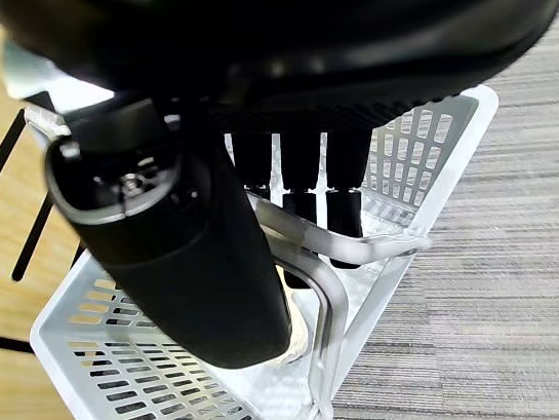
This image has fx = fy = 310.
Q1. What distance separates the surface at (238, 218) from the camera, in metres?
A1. 0.064 metres

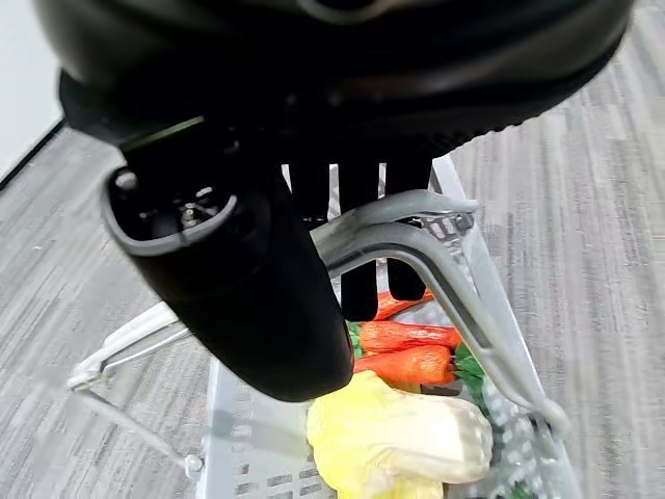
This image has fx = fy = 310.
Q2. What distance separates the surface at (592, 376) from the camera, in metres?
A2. 0.530 metres

